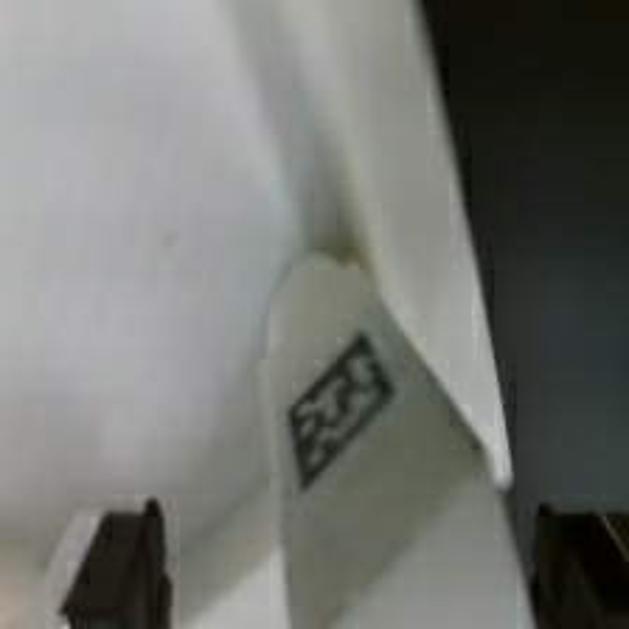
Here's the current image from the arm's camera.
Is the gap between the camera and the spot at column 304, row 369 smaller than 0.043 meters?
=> nope
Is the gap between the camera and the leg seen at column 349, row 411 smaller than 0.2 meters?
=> yep
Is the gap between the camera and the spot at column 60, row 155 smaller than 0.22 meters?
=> yep
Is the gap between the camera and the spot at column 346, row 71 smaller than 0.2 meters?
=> yep
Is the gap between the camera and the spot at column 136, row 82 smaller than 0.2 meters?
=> yep
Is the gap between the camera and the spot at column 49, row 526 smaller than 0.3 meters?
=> yep
